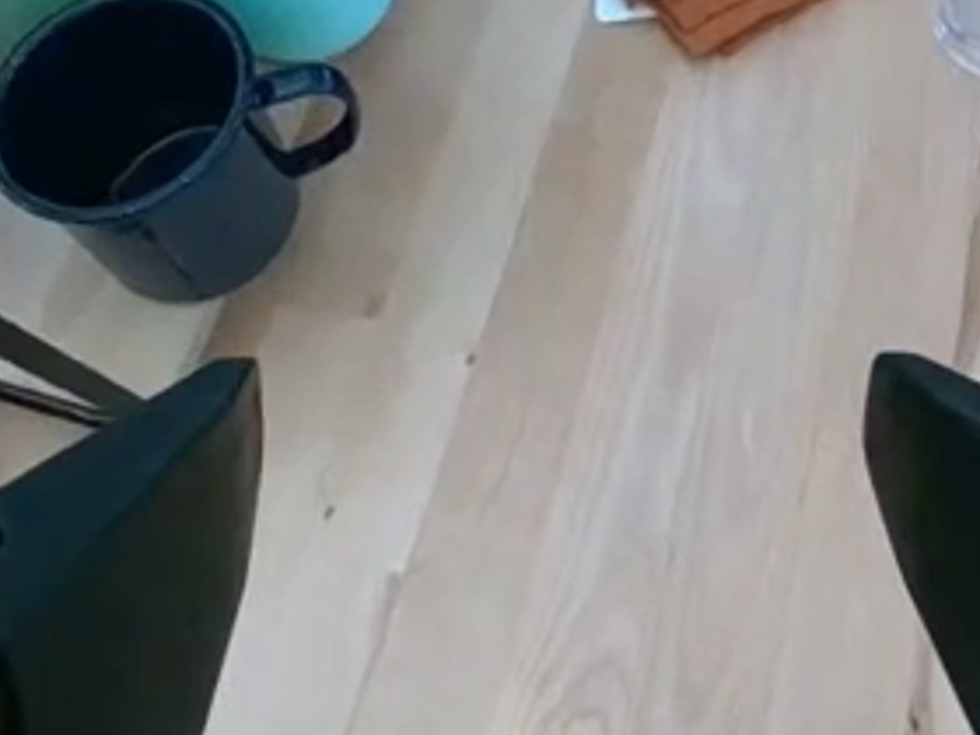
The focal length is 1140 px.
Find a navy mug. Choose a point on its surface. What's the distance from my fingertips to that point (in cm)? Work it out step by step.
Where the fingertips would meet: at (571, 415), depth ≈ 11.0 cm
Navy mug: at (148, 145), depth ≈ 48.0 cm
Ahead = object depth − fingertip depth = 48.0 − 11.0 = 37.0 cm
Right of the fingertips ≈ -14.5 cm
Down from the fingertips ≈ -4.9 cm
Distance = √(ahead² + right² + down²) = √(37.0² + (-14.5)² + (-4.9)²) = 40.0 cm
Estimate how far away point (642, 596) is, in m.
0.424
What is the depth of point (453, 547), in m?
0.443
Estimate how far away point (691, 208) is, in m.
0.500
